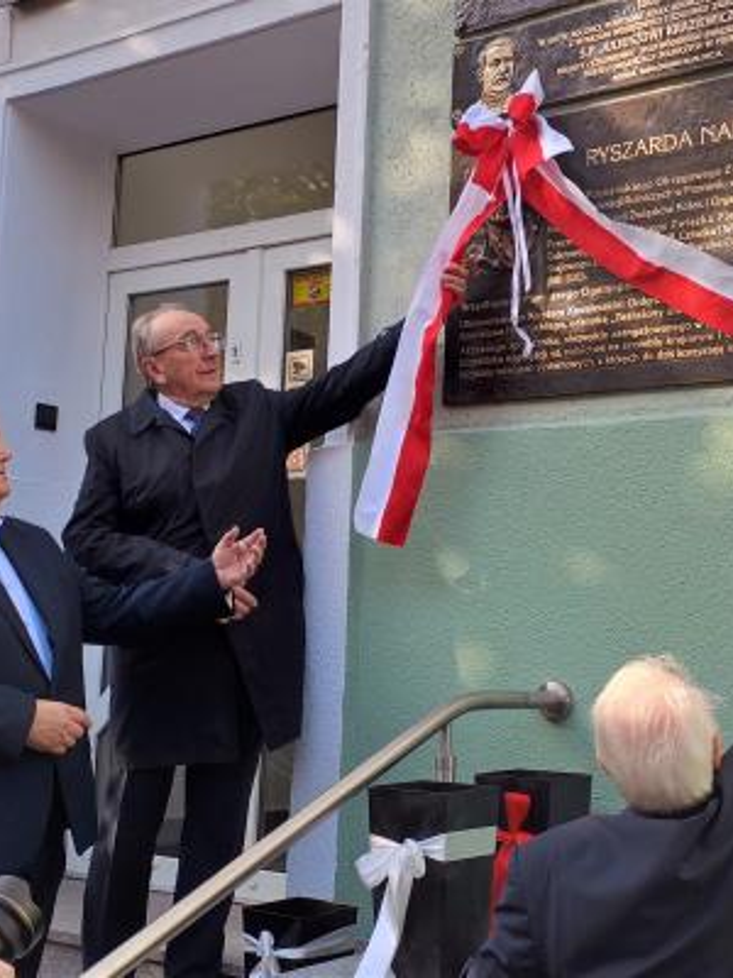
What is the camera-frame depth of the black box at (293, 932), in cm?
335.7
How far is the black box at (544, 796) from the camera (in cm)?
311.9
